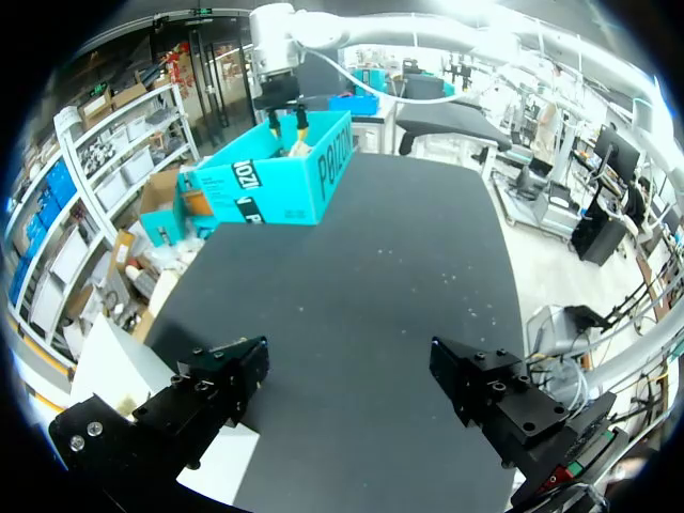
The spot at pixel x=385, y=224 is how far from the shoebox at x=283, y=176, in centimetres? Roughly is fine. 22 centimetres
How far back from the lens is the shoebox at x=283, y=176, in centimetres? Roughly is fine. 39 centimetres
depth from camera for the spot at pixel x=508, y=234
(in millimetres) 1446 millimetres
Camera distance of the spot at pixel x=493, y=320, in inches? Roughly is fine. 12 inches
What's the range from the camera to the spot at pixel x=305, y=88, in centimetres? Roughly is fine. 129 centimetres
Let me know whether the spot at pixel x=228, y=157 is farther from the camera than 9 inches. yep
